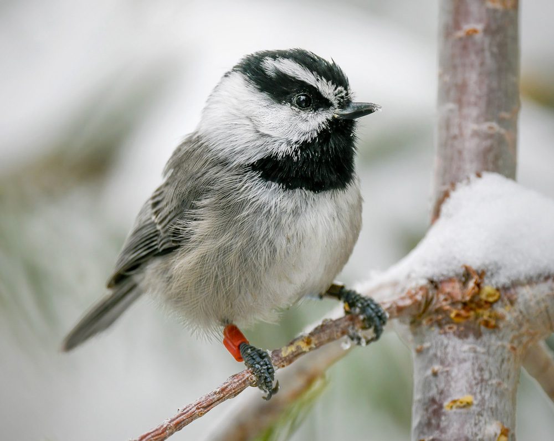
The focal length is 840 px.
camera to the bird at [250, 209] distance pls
About 216 mm.
